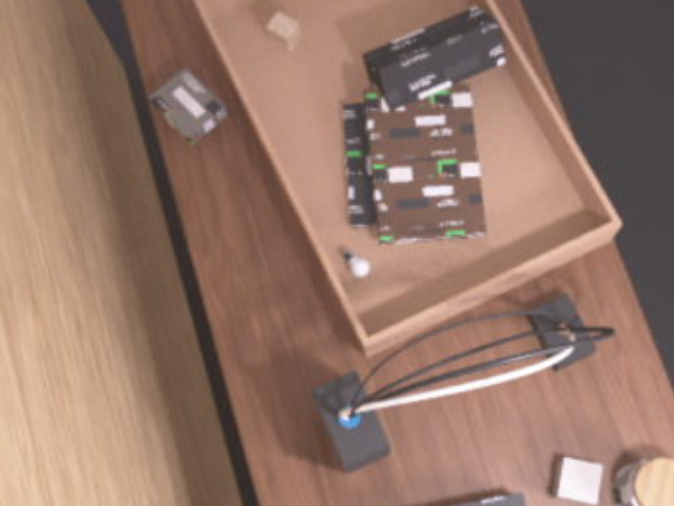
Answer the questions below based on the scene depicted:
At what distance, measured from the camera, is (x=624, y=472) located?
3.991 feet

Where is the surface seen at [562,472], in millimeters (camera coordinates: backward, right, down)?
(-1222, 300, 291)

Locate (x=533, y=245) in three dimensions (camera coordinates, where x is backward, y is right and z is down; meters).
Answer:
(-1.373, 0.289, -0.012)

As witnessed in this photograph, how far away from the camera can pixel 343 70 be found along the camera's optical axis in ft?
4.848

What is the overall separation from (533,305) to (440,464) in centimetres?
26.6

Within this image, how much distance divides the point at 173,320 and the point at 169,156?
1.645ft

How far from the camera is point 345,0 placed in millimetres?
1515

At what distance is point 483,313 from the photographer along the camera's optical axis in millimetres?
1349

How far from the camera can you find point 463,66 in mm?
1392

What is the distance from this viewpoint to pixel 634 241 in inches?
83.41

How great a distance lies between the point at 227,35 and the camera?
4.946ft

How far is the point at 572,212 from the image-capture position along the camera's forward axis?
138.5cm

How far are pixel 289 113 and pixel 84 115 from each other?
0.386m

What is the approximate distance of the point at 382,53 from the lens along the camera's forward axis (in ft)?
4.557

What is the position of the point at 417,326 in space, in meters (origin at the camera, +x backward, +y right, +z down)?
(-1.303, 0.112, 0.102)

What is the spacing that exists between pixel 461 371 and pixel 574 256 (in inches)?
15.38
